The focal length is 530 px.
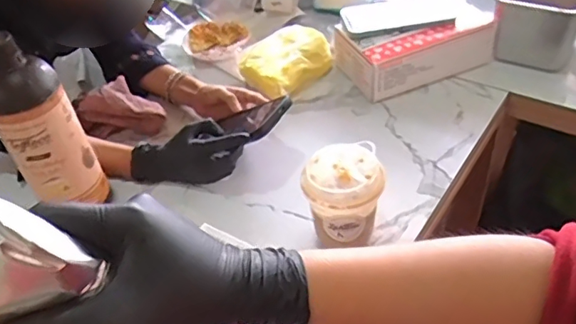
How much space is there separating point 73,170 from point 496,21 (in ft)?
2.075

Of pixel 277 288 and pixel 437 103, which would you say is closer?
pixel 277 288

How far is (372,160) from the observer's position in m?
0.554

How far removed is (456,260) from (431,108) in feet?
1.606

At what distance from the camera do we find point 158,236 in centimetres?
26.9

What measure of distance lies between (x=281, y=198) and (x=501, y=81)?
389 mm

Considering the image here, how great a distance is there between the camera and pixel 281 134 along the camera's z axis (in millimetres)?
767

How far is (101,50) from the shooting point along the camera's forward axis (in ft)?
2.736

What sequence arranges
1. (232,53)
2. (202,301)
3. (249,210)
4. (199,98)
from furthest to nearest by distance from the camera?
(232,53) > (199,98) > (249,210) > (202,301)

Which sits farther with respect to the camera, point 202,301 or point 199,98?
point 199,98

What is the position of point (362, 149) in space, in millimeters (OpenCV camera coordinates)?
(80, -13, 564)

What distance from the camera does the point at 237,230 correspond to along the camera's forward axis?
0.684 meters

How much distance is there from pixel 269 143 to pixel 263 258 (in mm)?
468

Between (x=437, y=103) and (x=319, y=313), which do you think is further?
(x=437, y=103)

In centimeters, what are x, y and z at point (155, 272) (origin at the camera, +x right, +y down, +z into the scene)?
(-6.7, 5.6, 26.8)

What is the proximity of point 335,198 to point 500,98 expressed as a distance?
375 millimetres

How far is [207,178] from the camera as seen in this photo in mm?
670

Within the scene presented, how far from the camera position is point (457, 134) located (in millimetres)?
719

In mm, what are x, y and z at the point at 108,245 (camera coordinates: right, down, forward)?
(-90, 41, 264)

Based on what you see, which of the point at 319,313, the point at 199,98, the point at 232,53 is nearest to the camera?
the point at 319,313

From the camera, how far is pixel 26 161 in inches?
22.75

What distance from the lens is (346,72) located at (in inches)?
33.26

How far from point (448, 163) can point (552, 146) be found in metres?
0.466
